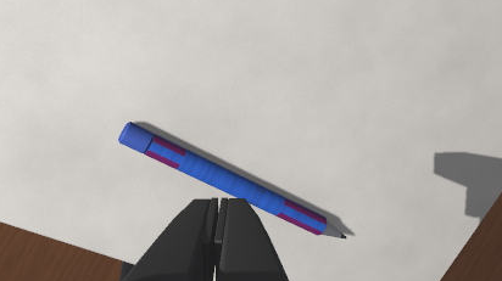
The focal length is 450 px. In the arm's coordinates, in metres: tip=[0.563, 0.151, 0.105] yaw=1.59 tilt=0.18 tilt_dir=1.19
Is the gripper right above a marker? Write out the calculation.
Marker: pixel (224, 180)
Where the gripper would land: (200, 96)
Offset right in the image ~ 0.009 m
Offset up in the image ~ -0.041 m
Image right, in the arm's axes = (cos(yaw), sin(yaw)) = (cos(1.59), sin(1.59)) = (-0.019, 1.000)
Image up, in the arm's axes = (-sin(yaw), cos(yaw)) = (-1.000, -0.019)
Move = offset right * image right + offset up * image up = 0.009 * (-0.019, 1.000) + (-0.041) * (-1.000, -0.019) = (0.041, 0.010) m
Goal = tip + move = (0.563, 0.151) + (0.041, 0.010) = (0.604, 0.161) m
Length of the move = sqrt(0.041**2 + 0.010**2) = 0.042 m
Lined up (within 0.02 m)? 0.042 >= 0.02, so no
